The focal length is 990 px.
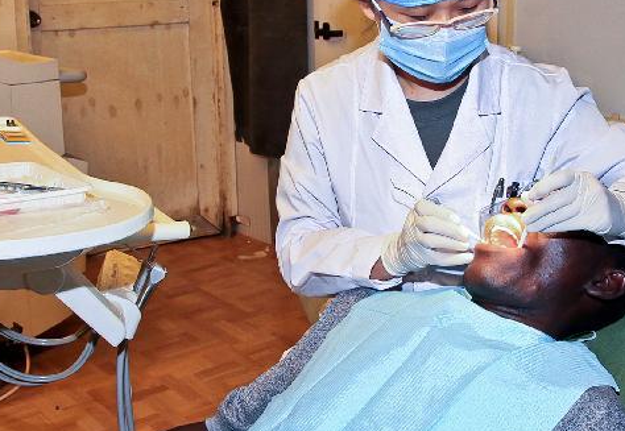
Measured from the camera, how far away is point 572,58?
279cm

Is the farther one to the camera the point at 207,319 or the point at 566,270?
the point at 207,319

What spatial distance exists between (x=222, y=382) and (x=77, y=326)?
2.58ft

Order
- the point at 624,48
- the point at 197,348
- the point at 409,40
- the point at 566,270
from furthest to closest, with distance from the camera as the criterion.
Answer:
1. the point at 197,348
2. the point at 624,48
3. the point at 409,40
4. the point at 566,270

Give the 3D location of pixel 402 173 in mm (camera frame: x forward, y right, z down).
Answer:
(1647, 150, -70)

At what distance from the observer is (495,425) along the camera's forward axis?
3.99 ft

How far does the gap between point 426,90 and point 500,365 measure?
57cm

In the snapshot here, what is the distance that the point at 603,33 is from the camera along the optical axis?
2.68 m

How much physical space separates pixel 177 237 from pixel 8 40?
241 cm

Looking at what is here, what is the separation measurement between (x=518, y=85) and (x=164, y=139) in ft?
9.59

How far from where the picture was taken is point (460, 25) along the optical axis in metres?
1.50

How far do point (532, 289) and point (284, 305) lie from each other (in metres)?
2.40

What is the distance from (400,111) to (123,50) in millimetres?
2767

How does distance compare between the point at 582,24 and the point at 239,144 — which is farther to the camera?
the point at 239,144

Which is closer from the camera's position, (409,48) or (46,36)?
(409,48)

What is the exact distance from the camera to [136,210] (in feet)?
4.96

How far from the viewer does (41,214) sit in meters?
1.47

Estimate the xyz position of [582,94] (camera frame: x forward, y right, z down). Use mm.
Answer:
(1635, 445, -200)

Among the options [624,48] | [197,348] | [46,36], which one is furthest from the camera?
[46,36]

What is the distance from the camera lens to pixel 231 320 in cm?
350

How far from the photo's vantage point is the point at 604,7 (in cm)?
266

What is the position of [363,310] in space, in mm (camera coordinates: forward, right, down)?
(1441, 74, 138)

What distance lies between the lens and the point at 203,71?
14.5 ft
